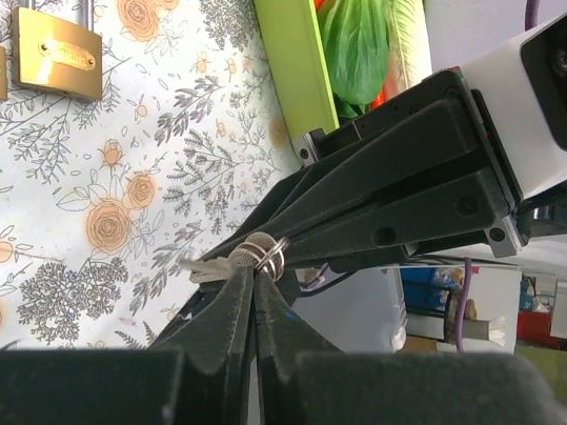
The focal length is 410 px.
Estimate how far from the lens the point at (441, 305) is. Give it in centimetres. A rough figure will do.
245 cm

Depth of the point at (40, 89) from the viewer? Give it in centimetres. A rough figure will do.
26 cm

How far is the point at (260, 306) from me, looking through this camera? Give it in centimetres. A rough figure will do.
10 cm

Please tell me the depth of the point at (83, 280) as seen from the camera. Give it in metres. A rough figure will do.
0.29 m

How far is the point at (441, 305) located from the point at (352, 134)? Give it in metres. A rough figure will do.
2.48 m

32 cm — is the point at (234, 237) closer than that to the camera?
yes

